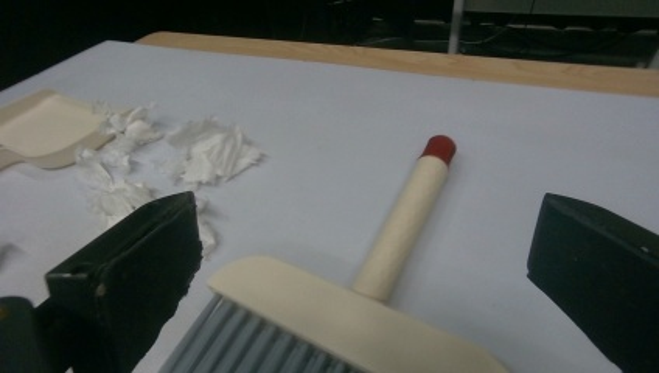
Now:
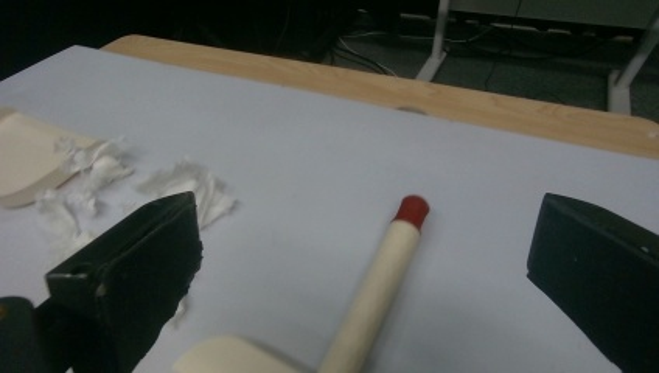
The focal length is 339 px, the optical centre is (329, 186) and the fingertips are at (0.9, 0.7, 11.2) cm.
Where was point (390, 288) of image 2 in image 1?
[421, 211]
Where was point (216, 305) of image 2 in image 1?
[246, 240]
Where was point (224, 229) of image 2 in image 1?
[252, 178]
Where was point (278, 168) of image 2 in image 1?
[304, 125]
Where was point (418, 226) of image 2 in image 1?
[447, 160]
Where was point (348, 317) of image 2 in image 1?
[380, 241]
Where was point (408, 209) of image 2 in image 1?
[435, 147]
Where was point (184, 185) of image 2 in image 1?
[213, 138]
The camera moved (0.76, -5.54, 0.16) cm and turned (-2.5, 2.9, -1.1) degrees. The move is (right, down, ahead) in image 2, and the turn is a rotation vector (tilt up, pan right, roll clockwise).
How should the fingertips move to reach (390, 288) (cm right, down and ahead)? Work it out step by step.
Match in image 1: (421, 211)
Lens distortion: small
Corrected for the turn = (421, 211) rotated by (2.5, -2.9, 1.1) degrees = (402, 198)
Shift in y = 198 - 288 = -90 px
Pixels from centre = 198 - 186 = 12 px
Depth = (focal length * move down - pixels from centre * move ahead) / shift = (339 * (-5.54) - 12 * 0.16) / (-90) = (-1878.06 - 1.92) / (-90) = -1879.98 / (-90) = 20.9 cm
Right of the camera = (x - centre x) * depth / focal length = (390 - 329) * 20.9 / 339 = 3.8 cm
Down from the camera = (y - centre y) * depth / focal length = (288 - 186) * 20.9 / 339 = 6.3 cm
From the fingertips = (right, down, depth) - fingertips = (3.8, 6.3, 20.9) - (0.9, 0.7, 11.2) = (2.9, 5.6, 9.7) cm
Between the fingers? no
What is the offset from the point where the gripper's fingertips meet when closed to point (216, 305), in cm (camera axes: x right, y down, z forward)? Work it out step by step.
Match in image 1: (246, 240)
Lens distortion: small
Corrected for the turn = (246, 240) rotated by (2.5, -2.9, 1.1) degrees = (227, 224)
Shift in y = 224 - 305 = -81 px
Pixels from centre = 224 - 186 = 38 px
Depth = (focal length * move down - pixels from centre * move ahead) / shift = (339 * (-5.54) - 38 * 0.16) / (-81) = (-1878.06 - 6.08) / (-81) = -1884.14 / (-81) = 23.3 cm
Right of the camera = (x - centre x) * depth / focal length = (216 - 329) * 23.3 / 339 = -7.8 cm
Down from the camera = (y - centre y) * depth / focal length = (305 - 186) * 23.3 / 339 = 8.2 cm
From the fingertips = (right, down, depth) - fingertips = (-7.8, 8.2, 23.3) - (0.9, 0.7, 11.2) = (-8.7, 7.5, 12.1) cm
Between the fingers? no
